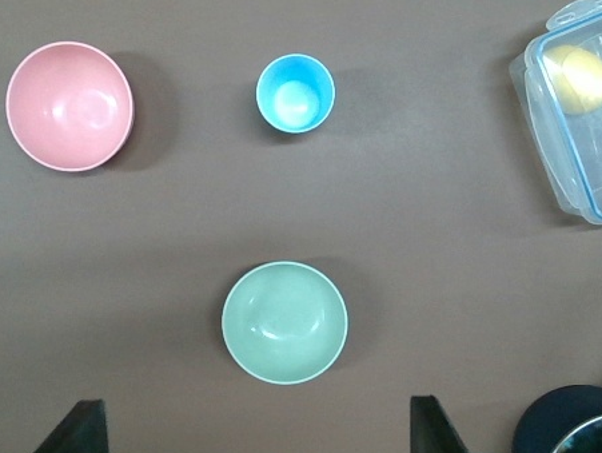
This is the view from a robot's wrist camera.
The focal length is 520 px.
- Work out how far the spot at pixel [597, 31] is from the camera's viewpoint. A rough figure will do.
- 0.53 meters
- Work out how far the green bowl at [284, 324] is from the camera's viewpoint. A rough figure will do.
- 0.60 meters
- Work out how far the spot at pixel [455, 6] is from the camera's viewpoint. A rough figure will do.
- 0.57 meters
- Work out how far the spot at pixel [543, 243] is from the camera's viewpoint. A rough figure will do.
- 0.60 meters
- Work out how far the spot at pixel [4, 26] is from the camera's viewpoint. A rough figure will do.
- 0.58 meters
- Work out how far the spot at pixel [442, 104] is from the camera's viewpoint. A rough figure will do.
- 0.58 meters
